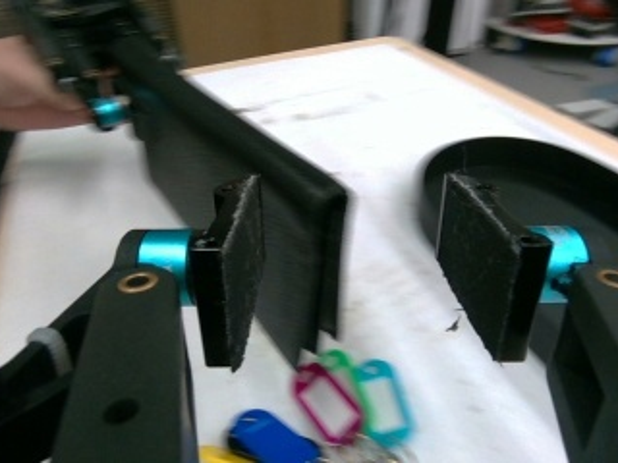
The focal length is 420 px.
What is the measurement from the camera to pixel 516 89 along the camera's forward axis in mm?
2064

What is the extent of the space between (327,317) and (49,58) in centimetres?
22.3

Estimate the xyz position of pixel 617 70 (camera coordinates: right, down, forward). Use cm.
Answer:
(169.5, -88.7, 225.0)

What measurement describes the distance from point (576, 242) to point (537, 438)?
6.10 inches

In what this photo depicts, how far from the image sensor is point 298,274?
16.6 centimetres

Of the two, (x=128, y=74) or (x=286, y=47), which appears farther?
(x=286, y=47)

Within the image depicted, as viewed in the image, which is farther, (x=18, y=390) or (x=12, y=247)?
(x=12, y=247)

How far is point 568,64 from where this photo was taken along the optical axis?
92.13 inches

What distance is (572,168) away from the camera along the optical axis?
1.080ft

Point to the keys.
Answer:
(335, 400)

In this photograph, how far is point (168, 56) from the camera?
0.872 ft

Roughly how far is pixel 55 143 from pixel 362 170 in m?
0.312

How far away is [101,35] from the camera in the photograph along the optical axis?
271 millimetres

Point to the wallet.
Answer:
(228, 174)

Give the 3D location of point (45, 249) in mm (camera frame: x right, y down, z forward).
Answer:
(-191, 13, 306)

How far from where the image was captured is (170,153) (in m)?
0.233

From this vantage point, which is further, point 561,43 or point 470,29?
point 561,43

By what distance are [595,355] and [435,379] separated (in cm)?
16.6

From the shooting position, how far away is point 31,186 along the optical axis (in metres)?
0.370
